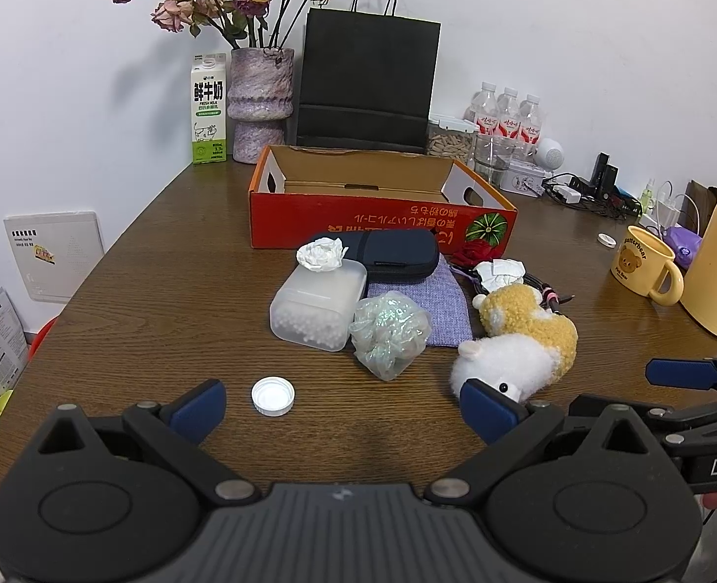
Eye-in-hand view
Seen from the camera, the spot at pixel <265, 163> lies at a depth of 19.3 in.
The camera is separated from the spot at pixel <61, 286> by 36.6 in.
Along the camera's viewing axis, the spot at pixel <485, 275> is 14.8 in out.
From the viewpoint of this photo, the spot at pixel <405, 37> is 22.7 in away.
